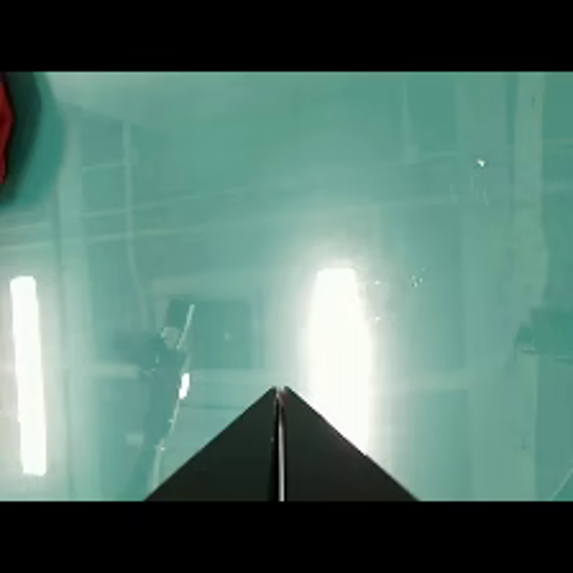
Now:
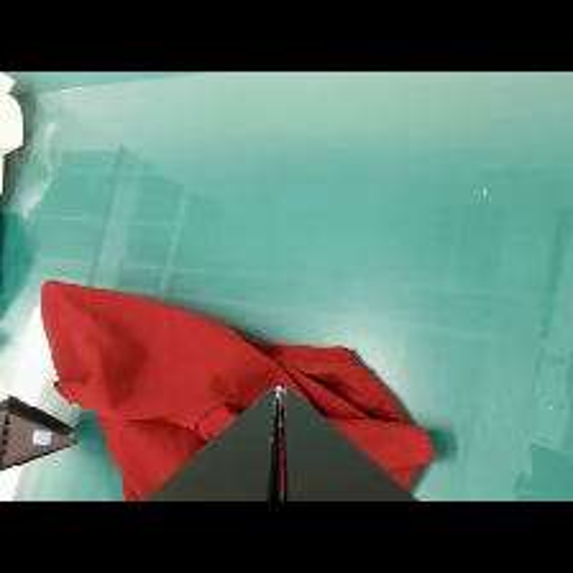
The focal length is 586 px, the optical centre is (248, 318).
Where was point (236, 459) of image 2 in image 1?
on the gripper
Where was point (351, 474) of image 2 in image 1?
on the gripper
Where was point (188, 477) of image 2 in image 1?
on the gripper
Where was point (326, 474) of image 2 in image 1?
on the gripper
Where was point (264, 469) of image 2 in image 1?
on the gripper
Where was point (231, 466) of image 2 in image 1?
on the gripper
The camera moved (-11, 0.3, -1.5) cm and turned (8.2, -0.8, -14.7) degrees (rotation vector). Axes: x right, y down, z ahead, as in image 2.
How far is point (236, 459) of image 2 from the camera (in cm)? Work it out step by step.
In image 1: it moves with the camera, so can't triangulate
Estimated depth ≈ 12.1 cm
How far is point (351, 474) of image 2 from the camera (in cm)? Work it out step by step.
In image 1: it moves with the camera, so can't triangulate
Estimated depth ≈ 11.4 cm
